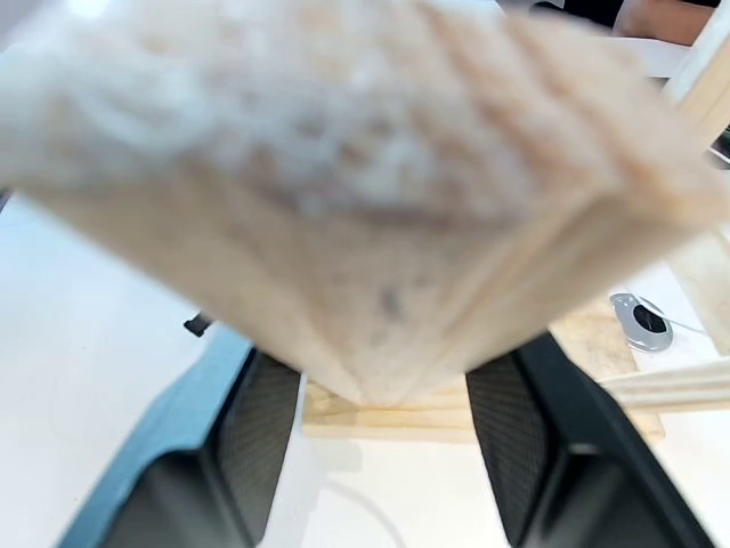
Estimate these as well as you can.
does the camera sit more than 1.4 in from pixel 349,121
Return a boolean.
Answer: True
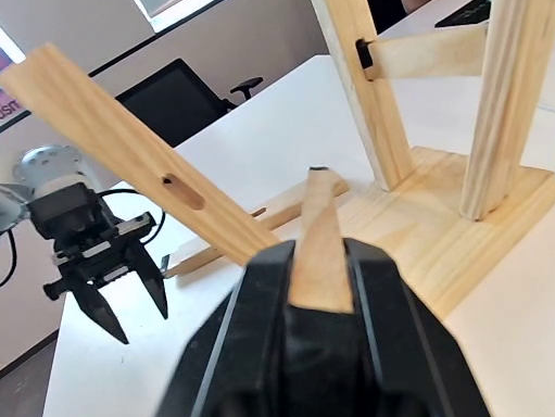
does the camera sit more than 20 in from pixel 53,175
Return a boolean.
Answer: False
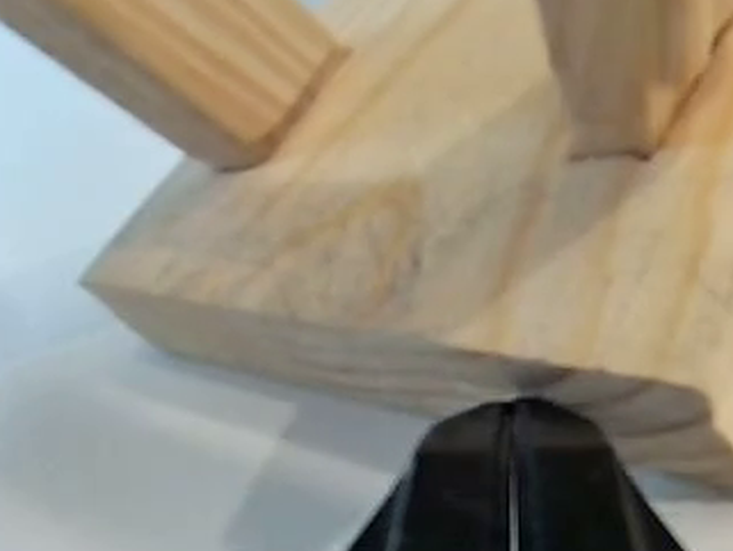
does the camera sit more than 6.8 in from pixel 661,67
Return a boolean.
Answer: False
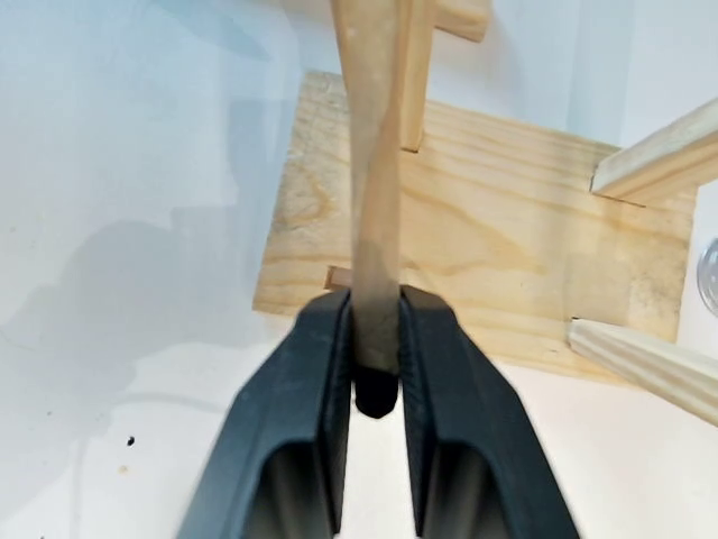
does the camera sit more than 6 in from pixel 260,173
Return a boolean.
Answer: True
